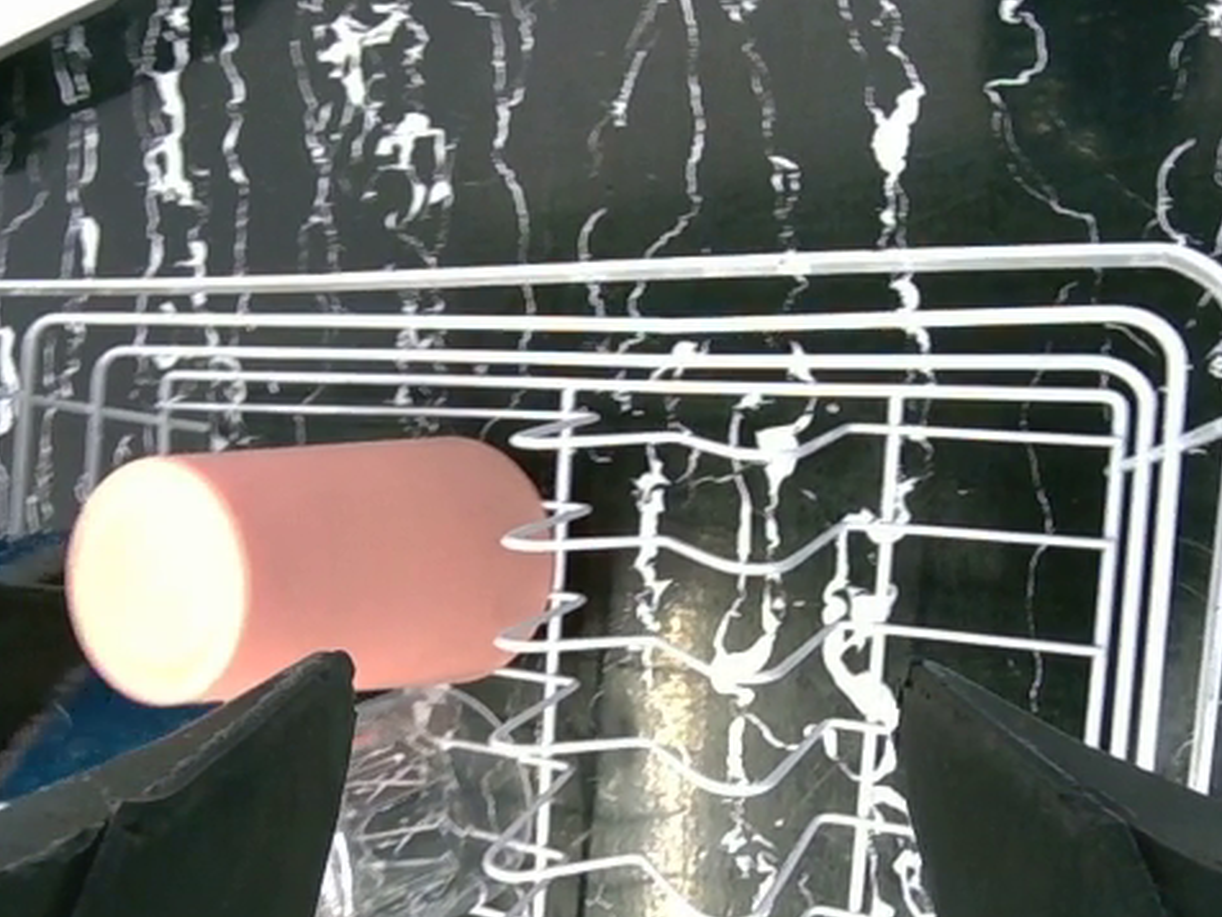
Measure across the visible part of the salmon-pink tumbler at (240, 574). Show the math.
Actual size: about 13.7 cm
Endpoints: (67, 588), (541, 552)
Size in pixels = sqrt((541 - 67)^2 + (588 - 552)^2) = 475 px
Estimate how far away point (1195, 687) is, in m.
0.29
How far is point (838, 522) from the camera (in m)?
0.33
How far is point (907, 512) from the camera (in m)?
0.32
